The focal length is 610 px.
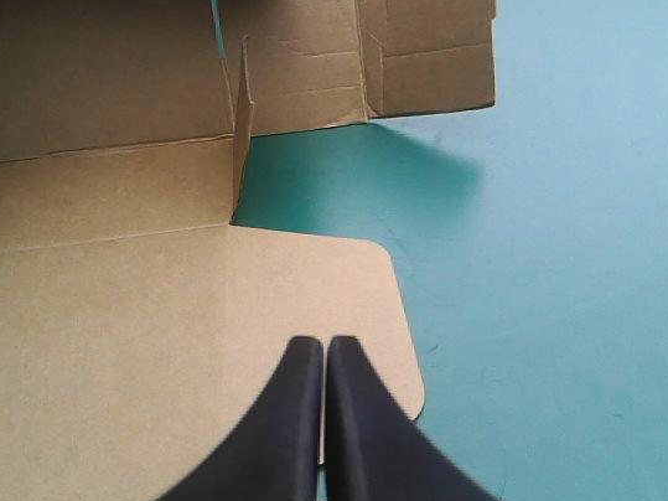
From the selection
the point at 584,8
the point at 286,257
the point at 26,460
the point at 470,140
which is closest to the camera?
the point at 26,460

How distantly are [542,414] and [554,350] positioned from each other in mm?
38

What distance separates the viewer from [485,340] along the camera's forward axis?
1.053 feet

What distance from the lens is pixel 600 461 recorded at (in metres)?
0.276

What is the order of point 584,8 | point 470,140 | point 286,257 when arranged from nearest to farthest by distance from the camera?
point 286,257, point 470,140, point 584,8

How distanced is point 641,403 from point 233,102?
0.324m

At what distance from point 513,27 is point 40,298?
1.469 ft

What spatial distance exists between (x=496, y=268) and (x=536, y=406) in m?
0.086

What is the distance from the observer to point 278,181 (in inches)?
16.33

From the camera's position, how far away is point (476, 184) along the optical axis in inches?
15.96

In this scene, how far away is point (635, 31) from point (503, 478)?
1.418 ft

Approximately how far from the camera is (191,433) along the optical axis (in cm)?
28.9

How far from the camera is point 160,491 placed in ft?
0.889

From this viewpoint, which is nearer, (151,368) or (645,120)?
(151,368)

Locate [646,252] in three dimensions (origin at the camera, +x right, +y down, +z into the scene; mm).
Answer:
(178, 1, 358)

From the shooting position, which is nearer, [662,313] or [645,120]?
[662,313]

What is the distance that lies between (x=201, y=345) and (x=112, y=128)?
21.0cm

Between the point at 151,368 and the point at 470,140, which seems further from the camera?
the point at 470,140

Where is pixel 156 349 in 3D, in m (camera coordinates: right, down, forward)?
(-0.093, 0.051, 0.322)

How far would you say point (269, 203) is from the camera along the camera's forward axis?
0.399 meters

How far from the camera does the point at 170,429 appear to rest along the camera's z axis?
0.953 ft

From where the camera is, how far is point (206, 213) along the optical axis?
1.291 feet

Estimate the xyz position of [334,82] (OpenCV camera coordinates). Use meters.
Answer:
(0.000, -0.126, 0.455)
